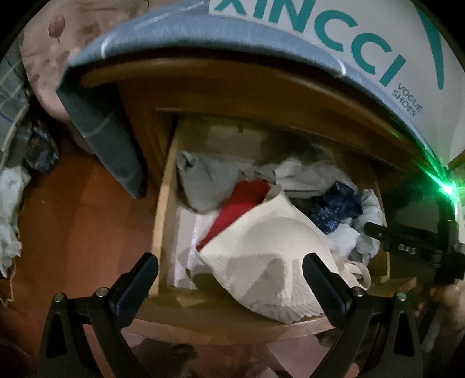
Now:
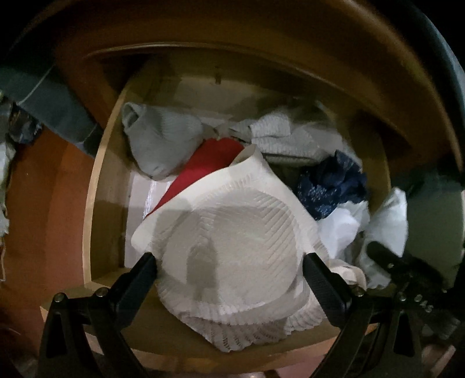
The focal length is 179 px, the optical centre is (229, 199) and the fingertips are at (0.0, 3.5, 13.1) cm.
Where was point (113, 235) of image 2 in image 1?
[169, 259]
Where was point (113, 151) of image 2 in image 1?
[172, 189]
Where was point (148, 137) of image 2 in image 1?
[201, 180]
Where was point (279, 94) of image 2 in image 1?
[288, 139]
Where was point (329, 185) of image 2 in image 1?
[333, 206]
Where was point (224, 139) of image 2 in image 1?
[255, 181]
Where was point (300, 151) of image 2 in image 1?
[310, 186]
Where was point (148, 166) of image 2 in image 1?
[198, 203]
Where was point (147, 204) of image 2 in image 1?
[194, 234]
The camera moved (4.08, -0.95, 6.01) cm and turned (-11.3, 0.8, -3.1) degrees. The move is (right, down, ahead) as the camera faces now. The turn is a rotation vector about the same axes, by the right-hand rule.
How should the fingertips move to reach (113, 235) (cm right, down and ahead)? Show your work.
Same point in image 1: (169, 259)
Lens distortion: too large to triangulate
Depth by eye ~ 15.7 cm
Right of the camera ~ -12.3 cm
Down from the camera ~ 3.7 cm
From the fingertips = (right, down, depth) - fingertips = (-12.3, 3.7, 15.7) - (0.0, 3.5, 13.1) = (-12.3, 0.2, 2.6) cm
If I closed now, would that point be between the fingertips? no
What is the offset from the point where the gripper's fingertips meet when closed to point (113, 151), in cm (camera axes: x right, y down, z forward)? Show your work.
Same point in image 1: (172, 189)
Lens distortion: too large to triangulate
Depth by eye ~ 14.0 cm
Right of the camera ~ -11.1 cm
Down from the camera ~ -4.7 cm
From the fingertips = (right, down, depth) - fingertips = (-11.1, -4.7, 14.0) - (0.0, 3.5, 13.1) = (-11.1, -8.2, 0.9) cm
If I closed now, would that point be between the fingertips? no
